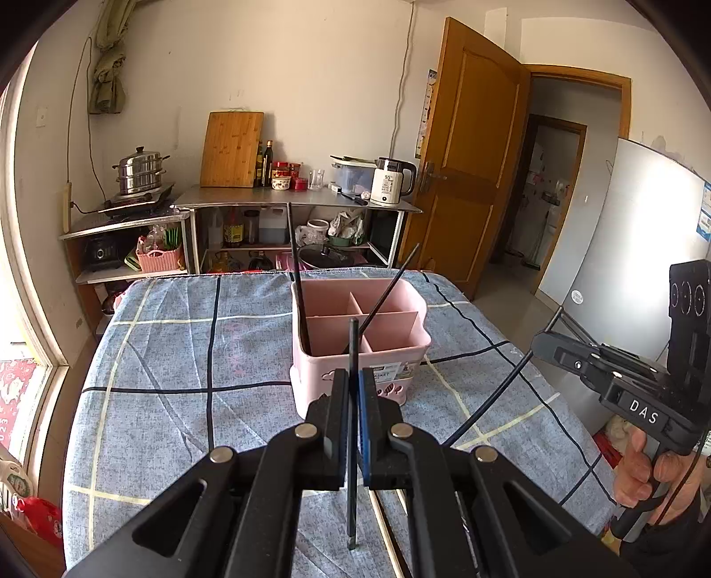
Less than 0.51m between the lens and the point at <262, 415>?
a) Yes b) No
a
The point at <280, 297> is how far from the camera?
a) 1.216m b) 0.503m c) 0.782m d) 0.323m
b
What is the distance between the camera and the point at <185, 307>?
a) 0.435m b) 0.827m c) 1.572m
a
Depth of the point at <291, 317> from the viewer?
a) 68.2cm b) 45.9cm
b
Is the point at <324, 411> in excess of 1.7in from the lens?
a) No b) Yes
b
